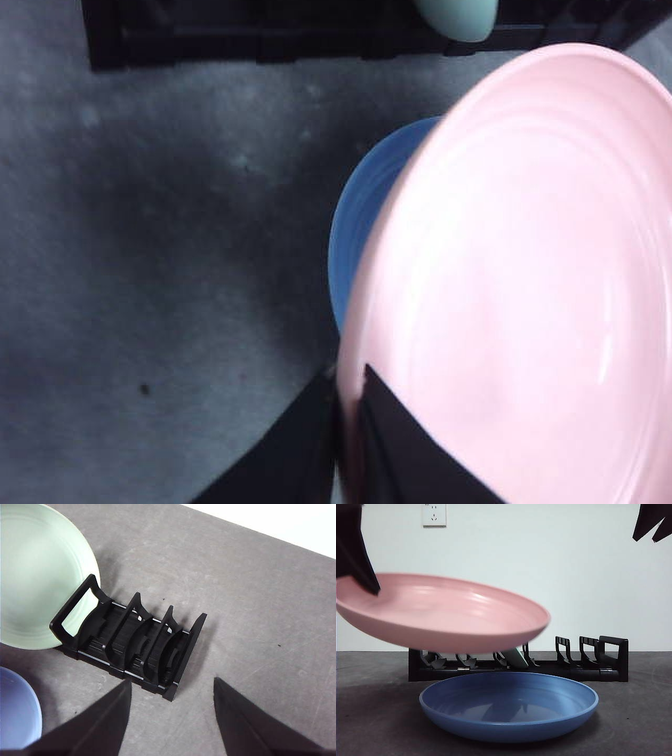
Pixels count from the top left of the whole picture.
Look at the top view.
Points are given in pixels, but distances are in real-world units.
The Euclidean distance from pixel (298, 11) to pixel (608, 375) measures 253 mm.
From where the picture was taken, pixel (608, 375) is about 218 mm away.
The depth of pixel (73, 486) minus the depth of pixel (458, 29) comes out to -53 mm.
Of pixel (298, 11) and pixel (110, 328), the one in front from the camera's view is pixel (110, 328).
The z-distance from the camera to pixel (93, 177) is 254 mm.
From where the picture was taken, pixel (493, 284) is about 186 mm away.
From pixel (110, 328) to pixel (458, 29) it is 226 mm.
